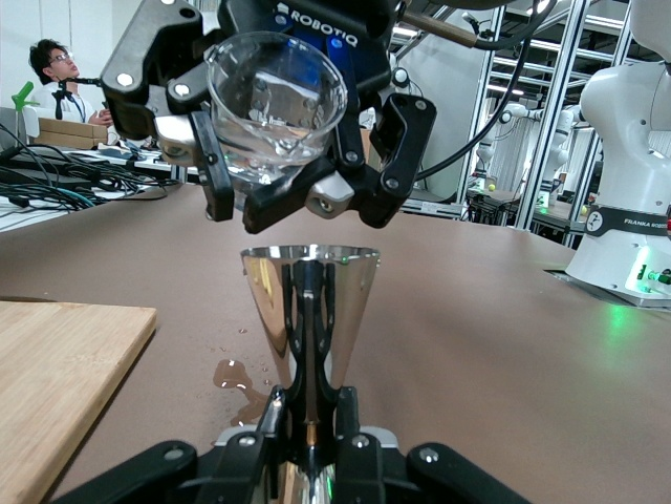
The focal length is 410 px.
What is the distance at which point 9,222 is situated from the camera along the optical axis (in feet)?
2.087

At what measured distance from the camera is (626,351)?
1.570 ft

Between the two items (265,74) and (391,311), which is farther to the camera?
(391,311)

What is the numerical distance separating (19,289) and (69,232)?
24.3 centimetres

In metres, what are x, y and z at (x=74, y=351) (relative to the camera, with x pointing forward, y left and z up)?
(0.281, 0.184, -0.066)

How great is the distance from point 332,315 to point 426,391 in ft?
0.786

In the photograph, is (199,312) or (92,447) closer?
(92,447)

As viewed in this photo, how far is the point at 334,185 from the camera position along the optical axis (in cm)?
19.4

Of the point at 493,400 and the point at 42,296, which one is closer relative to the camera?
the point at 493,400

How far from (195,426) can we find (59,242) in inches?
18.10

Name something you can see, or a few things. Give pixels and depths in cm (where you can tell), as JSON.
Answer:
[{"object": "tilted glass", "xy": [274, 104]}, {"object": "jigger", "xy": [310, 289], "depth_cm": 12.0}]

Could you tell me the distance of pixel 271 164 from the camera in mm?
185

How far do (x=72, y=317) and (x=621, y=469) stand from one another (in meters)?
0.421

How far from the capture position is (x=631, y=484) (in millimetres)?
261

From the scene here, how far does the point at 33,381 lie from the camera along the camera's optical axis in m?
0.244

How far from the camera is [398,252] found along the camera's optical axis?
0.818 metres

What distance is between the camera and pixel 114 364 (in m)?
0.274

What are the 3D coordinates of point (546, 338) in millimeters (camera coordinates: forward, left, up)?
(482, -248, -98)
